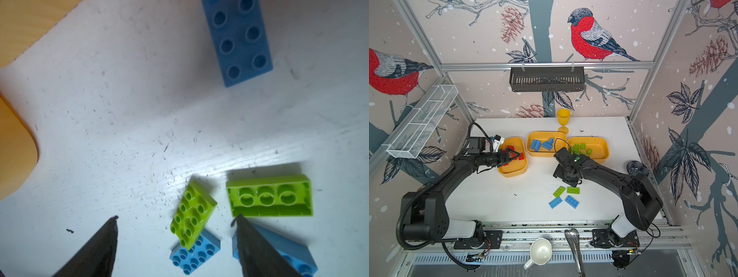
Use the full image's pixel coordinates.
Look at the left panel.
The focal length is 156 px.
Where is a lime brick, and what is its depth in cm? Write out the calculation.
Position in the image: (193, 213)
Edge pixels: (178, 207), (206, 223)
Size in pixels = √((206 - 178)² + (223 - 207)²) = 32 px
Actual size ≈ 3.1 cm
Distance from the camera = focal length · actual size / size in pixels = 156 · 3.1 / 32 = 15.1 cm
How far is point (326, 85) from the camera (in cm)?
11.0
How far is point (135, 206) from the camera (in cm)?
20.1
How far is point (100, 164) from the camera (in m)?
0.20
